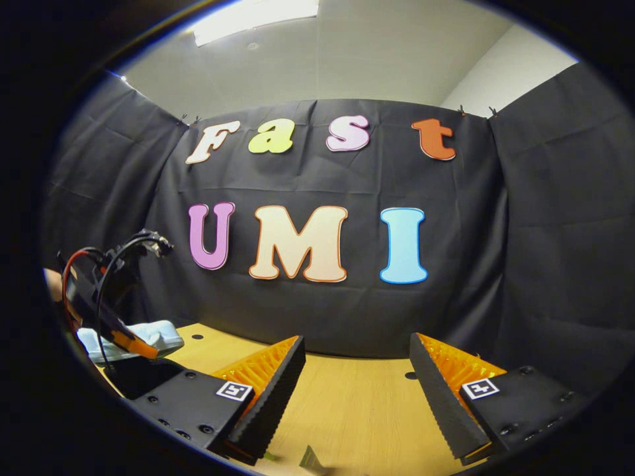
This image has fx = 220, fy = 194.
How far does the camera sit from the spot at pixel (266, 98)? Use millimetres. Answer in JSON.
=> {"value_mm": 1897}
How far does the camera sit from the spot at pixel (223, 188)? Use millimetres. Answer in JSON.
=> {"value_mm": 861}
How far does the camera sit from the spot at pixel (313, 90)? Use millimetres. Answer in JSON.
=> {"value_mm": 1767}
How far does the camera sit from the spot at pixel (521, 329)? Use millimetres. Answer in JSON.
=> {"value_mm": 437}
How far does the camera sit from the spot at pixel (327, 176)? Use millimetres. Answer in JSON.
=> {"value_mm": 810}
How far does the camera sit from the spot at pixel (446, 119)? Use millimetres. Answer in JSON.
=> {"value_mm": 758}
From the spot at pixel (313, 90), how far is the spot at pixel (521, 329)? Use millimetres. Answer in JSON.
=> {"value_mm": 2731}
